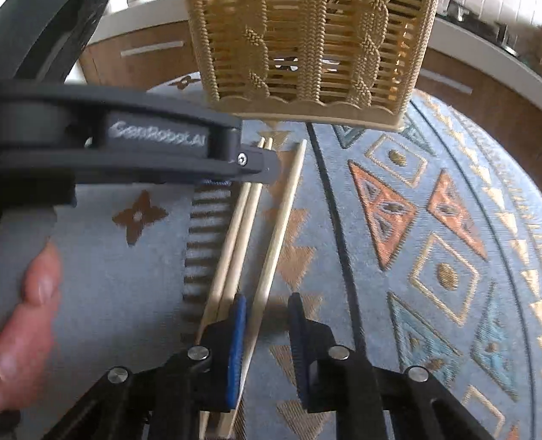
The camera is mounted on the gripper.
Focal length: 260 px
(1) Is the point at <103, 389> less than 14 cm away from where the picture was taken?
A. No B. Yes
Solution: B.
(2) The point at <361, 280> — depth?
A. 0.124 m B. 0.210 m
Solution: A.
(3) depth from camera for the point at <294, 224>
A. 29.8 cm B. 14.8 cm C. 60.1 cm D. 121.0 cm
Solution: B.
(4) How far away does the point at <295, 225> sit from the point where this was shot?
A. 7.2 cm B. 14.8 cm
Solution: B.
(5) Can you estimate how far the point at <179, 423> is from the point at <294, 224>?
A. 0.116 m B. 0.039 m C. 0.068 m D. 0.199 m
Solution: A.
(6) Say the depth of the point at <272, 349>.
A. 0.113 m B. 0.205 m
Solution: A.
